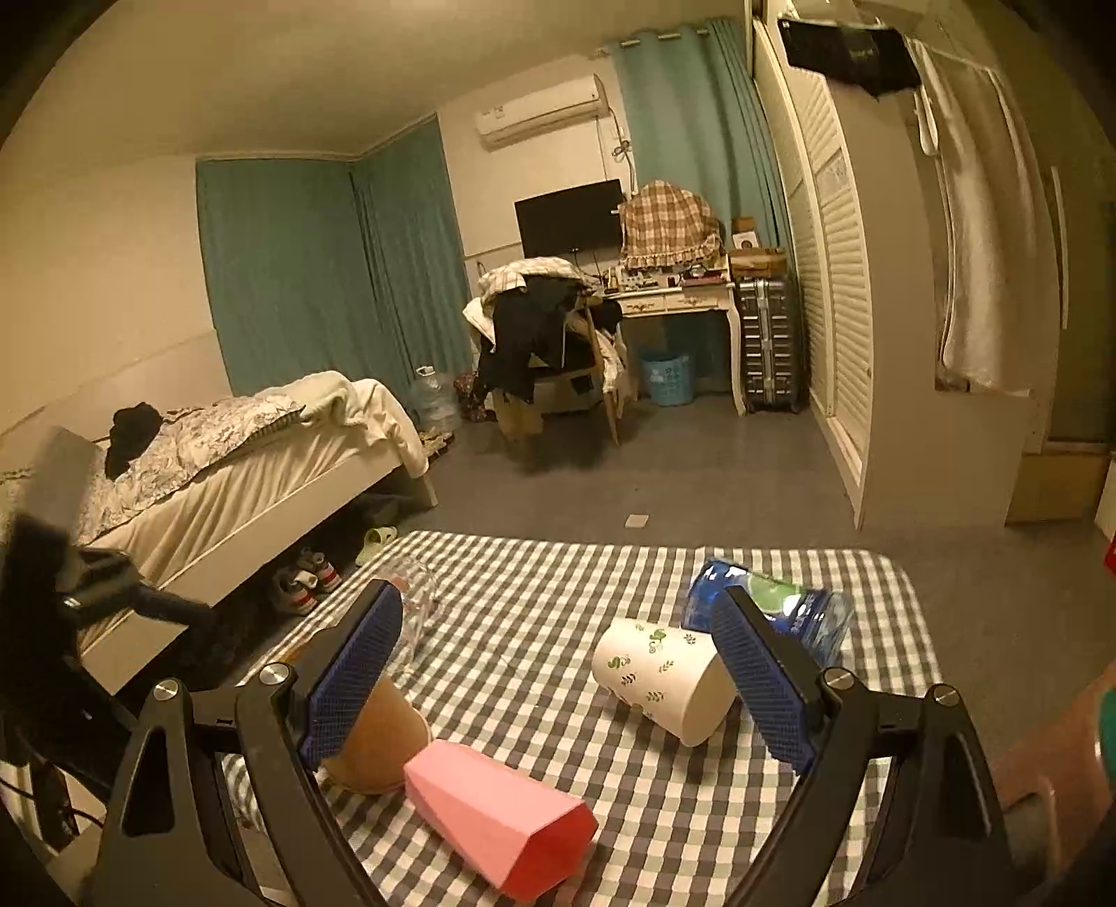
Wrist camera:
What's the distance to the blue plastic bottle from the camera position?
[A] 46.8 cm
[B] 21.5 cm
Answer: [B] 21.5 cm
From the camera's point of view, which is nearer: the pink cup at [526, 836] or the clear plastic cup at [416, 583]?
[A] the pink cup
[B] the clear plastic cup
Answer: [A] the pink cup
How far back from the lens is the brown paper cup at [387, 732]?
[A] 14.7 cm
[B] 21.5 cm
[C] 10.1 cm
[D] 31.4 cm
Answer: [B] 21.5 cm
